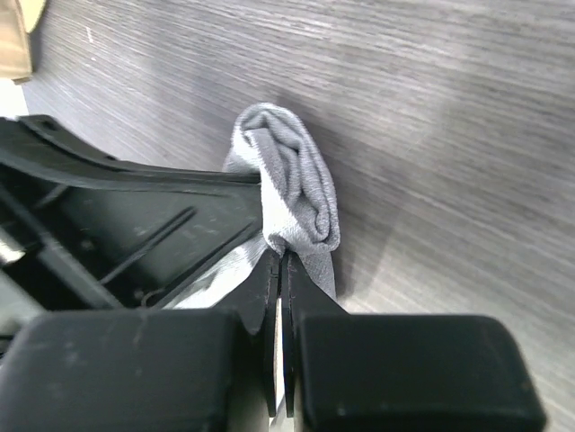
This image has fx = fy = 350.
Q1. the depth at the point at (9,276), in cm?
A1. 13.0 cm

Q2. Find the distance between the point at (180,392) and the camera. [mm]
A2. 30 mm

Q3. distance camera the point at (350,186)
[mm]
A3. 153 mm

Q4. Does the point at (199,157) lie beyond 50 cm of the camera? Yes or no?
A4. no

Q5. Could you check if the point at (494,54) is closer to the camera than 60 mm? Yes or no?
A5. no

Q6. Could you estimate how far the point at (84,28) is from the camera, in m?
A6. 0.276 m

